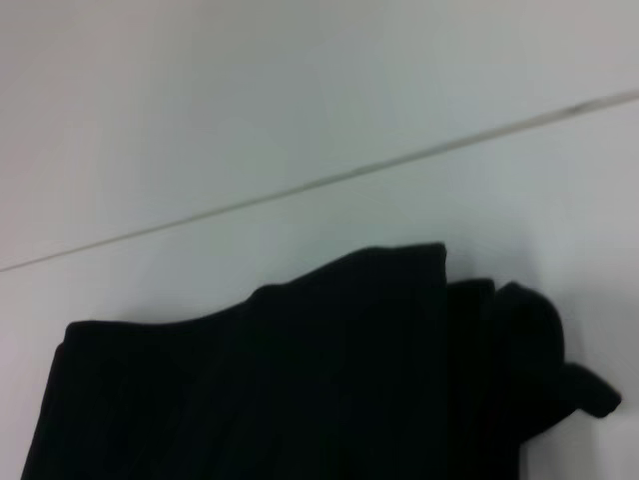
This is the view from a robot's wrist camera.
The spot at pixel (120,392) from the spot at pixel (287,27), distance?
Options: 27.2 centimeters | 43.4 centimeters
27.2 centimeters
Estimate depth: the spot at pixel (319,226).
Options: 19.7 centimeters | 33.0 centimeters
33.0 centimeters
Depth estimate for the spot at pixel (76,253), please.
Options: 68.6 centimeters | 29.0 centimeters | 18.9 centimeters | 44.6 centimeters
44.6 centimeters
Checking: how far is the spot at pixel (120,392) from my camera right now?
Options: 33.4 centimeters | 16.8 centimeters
33.4 centimeters
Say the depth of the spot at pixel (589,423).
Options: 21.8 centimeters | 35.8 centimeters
21.8 centimeters
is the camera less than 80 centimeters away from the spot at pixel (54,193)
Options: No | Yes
Yes
